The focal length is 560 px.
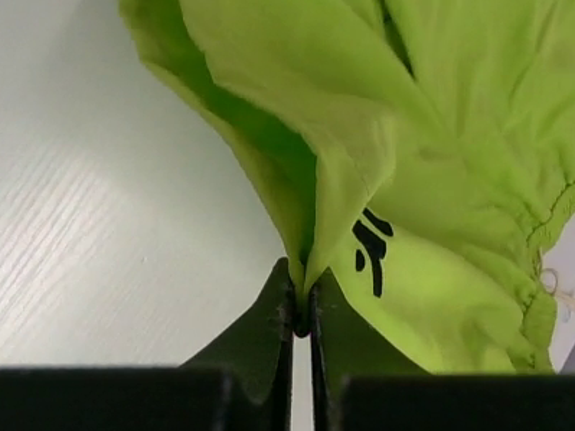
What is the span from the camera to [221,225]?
353mm

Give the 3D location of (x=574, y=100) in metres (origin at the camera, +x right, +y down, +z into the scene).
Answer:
(0.296, -0.119, 0.565)

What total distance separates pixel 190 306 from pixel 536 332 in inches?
16.05

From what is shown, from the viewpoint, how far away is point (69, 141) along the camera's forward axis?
286 mm

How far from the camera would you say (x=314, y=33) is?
333 millimetres

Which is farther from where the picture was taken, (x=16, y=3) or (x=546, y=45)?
(x=546, y=45)

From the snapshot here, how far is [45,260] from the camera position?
29.5cm

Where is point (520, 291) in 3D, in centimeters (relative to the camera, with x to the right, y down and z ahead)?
(23.5, 7.7, 55.8)

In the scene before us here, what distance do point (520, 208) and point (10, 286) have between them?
461mm

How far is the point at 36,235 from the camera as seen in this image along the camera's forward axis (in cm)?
28.9

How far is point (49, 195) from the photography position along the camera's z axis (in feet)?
0.943

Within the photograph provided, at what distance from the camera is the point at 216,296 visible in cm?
36.7

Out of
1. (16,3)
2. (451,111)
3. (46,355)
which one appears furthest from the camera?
(451,111)

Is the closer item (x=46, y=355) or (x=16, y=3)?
(x=16, y=3)

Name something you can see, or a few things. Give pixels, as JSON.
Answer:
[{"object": "fabric", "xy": [371, 250]}]

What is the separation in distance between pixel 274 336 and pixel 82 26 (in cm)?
23.2

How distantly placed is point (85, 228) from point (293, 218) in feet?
0.613

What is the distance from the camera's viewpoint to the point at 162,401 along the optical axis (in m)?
0.034
